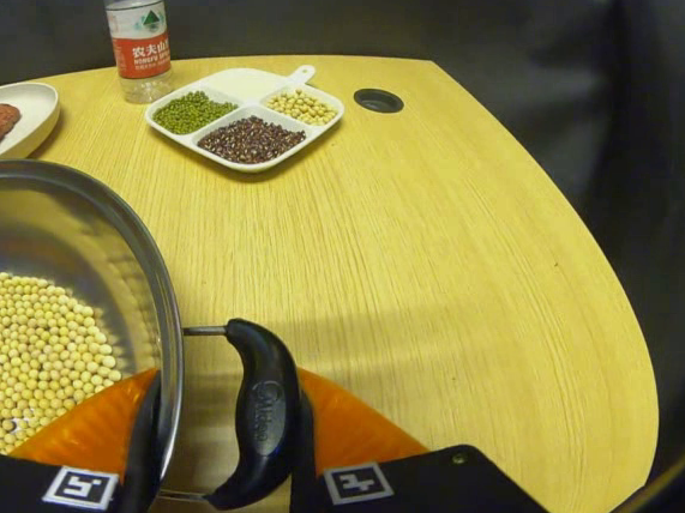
- Which is farther out, pixel (x=431, y=406) or pixel (x=102, y=85)? Reply in plain English.
- I think pixel (x=102, y=85).
- Which is farther out, pixel (x=370, y=314) or pixel (x=91, y=60)? Reply in plain English.
- I think pixel (x=91, y=60).
- Which is farther out, pixel (x=503, y=44) or pixel (x=61, y=88)? Reply in plain English.
- I think pixel (x=503, y=44).
- Give me the range from the camera to pixel (x=293, y=48). Answer in cm. Reply in plain English.
- Maybe 44 cm.
- how far is it pixel (x=431, y=406) to pixel (x=61, y=88)
Answer in cm. Reply in plain English.
- It comes to 54 cm.
- What's the distance between pixel (x=293, y=48) and pixel (x=503, y=44) (cm)? Reply in plain English.
- Somewhere around 34 cm.
